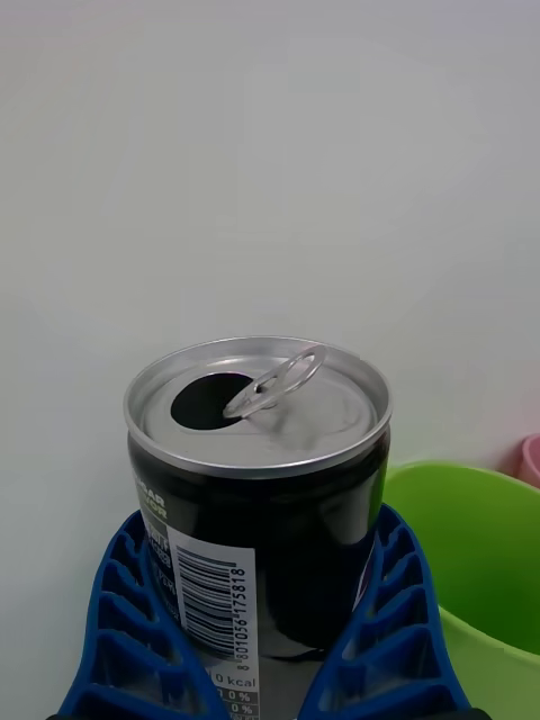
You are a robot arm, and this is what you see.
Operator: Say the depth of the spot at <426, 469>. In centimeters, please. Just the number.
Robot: 33.7
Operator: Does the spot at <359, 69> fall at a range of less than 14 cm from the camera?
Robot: no
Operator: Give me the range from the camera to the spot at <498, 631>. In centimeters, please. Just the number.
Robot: 34.7
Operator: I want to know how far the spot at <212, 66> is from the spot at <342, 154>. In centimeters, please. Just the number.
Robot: 7.2
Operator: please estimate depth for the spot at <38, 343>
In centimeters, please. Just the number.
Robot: 18.8
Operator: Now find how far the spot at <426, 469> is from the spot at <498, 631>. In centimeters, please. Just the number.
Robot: 14.6
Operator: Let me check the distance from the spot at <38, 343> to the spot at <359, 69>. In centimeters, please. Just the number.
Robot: 18.9
